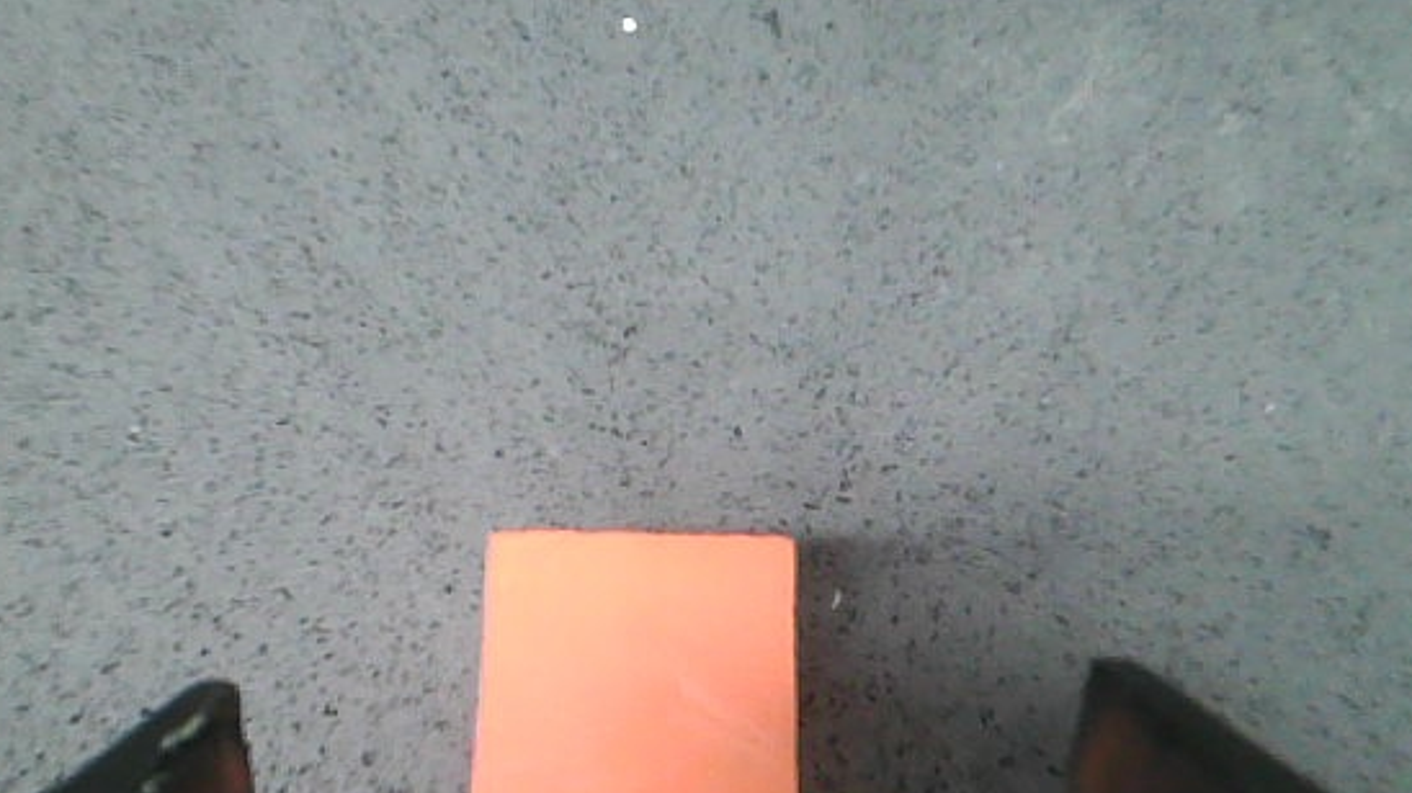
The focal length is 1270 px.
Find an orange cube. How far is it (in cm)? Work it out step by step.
Pixel: (637, 709)
Edge pixels: (478, 708), (797, 717)
Size in the image = sqrt((797 - 478)^2 + (717 - 708)^2) = 319 px
Physical size: about 5.8 cm
Depth = focal length * physical size / size in the image = 1270 * 5.8 / 319 = 23.1 cm
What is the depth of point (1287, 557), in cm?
31.0
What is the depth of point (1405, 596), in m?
0.31
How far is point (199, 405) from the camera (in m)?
0.32
